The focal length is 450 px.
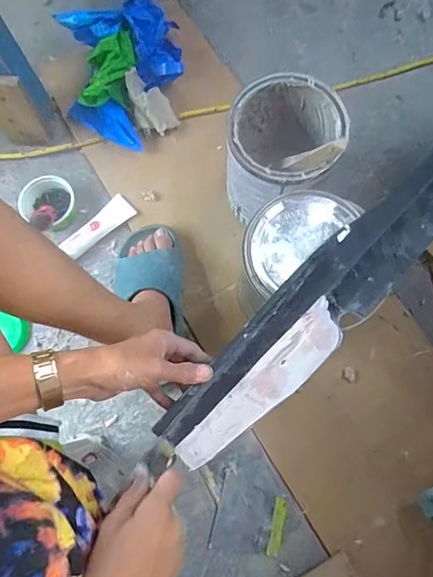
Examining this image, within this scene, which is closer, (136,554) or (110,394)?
(136,554)

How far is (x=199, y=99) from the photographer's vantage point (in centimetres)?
90.2

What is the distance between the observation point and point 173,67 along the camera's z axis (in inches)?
32.02

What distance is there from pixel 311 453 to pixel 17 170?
72.3 cm

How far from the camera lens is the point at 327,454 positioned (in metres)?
0.684

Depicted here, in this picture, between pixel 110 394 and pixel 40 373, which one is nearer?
pixel 40 373

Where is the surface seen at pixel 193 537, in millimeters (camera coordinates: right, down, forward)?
(-33, 365, 654)

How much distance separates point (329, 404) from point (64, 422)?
0.422 meters

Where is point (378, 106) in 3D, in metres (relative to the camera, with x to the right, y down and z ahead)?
(0.301, -0.337, 0.827)

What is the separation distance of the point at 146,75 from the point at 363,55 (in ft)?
1.384

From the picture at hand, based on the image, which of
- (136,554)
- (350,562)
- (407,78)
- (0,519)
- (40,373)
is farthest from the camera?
(407,78)

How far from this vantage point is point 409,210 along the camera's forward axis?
0.536 m

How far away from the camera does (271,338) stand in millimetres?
489

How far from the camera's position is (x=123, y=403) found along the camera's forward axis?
715 mm

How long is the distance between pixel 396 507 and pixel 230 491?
24.4 cm

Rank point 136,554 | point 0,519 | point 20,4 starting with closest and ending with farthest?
point 0,519
point 136,554
point 20,4

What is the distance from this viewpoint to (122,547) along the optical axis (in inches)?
13.84

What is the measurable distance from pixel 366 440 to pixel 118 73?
0.725 metres

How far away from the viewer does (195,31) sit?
0.923 meters

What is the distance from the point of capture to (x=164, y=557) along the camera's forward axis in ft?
1.178

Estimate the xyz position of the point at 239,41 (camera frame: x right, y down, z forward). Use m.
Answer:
(0.046, -0.505, 0.910)

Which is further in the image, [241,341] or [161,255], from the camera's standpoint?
[161,255]

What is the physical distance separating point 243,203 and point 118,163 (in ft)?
0.881
